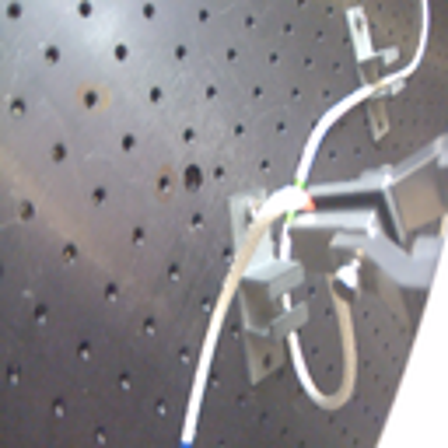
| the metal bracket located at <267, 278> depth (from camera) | 19.5 centimetres. |
